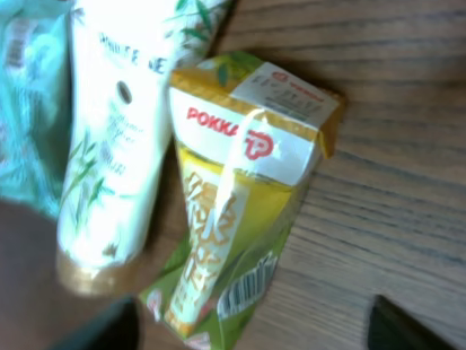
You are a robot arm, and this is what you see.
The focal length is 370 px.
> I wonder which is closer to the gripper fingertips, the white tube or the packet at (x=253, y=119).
the packet
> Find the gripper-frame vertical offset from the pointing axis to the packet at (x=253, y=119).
1.7 inches up
